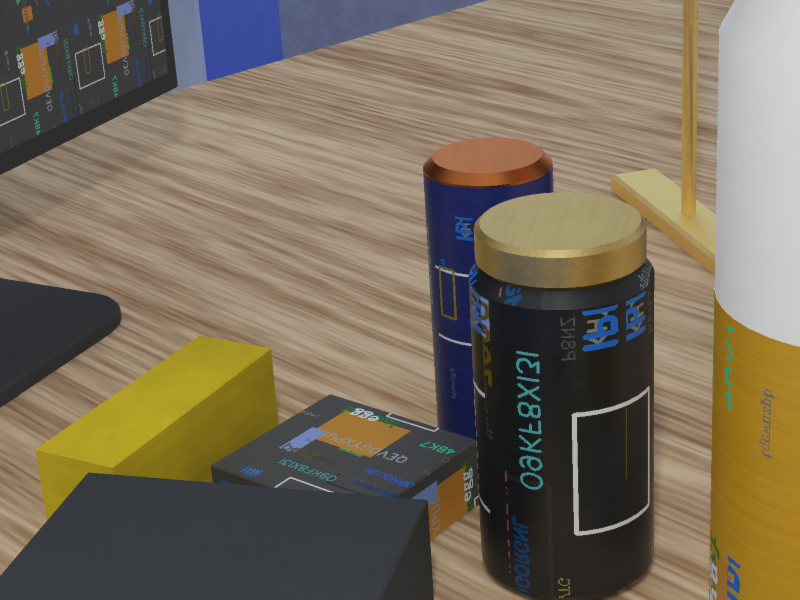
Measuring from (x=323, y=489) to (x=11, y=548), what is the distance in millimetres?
135

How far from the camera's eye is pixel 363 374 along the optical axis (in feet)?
2.62

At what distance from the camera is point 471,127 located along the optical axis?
1.15 meters

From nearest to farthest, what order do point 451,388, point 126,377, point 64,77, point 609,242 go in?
point 609,242 → point 451,388 → point 126,377 → point 64,77

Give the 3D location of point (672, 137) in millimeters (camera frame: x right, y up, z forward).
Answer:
(182, 108, 1099)

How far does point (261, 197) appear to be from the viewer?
1.04m

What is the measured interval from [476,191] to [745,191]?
0.22 meters

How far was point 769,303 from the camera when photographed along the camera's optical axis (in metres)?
0.45

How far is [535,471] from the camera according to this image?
0.59m

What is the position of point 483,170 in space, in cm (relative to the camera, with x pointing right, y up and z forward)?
(3.3, 5.1, 65.6)

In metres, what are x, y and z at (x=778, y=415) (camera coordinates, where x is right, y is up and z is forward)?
(0.105, -0.032, 0.457)

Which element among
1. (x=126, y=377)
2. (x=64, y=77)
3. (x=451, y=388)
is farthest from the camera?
(x=64, y=77)

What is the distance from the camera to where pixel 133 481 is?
613 millimetres

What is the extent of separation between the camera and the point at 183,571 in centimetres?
55.5

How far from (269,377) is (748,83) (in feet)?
1.11

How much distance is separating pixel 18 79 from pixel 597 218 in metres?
0.42

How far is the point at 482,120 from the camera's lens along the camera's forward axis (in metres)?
1.16

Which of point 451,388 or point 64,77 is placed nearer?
point 451,388

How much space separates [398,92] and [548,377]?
0.69 meters

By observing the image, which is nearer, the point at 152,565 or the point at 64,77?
the point at 152,565

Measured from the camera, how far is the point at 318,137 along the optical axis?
1146 millimetres

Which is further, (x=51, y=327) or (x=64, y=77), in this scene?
(x=64, y=77)

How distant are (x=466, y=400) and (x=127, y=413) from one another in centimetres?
14.1
